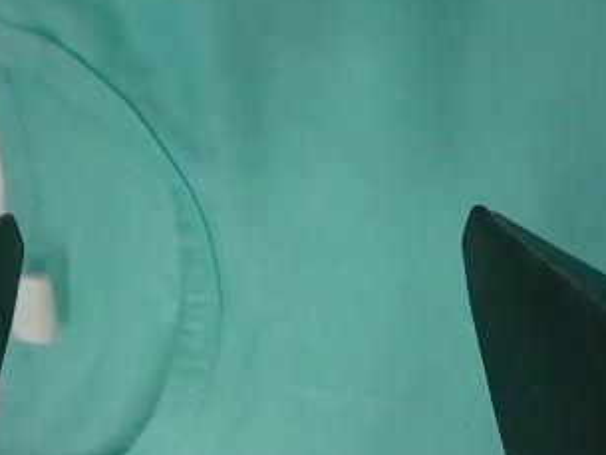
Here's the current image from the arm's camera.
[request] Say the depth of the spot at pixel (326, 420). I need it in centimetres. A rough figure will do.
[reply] The camera sees the spot at pixel (326, 420) at a depth of 27 centimetres.
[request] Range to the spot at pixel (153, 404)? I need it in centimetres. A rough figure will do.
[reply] The spot at pixel (153, 404) sits 28 centimetres from the camera.
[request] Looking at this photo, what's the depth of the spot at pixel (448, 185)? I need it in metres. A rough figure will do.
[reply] The spot at pixel (448, 185) sits 0.23 metres from the camera.
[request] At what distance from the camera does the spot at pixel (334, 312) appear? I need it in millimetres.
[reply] The camera sees the spot at pixel (334, 312) at a depth of 254 millimetres.
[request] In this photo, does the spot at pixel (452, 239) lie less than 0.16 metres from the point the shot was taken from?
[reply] No.
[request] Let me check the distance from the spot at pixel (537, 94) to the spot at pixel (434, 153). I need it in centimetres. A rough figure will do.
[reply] Measured in 3D, the distance from the spot at pixel (537, 94) to the spot at pixel (434, 153) is 3 centimetres.
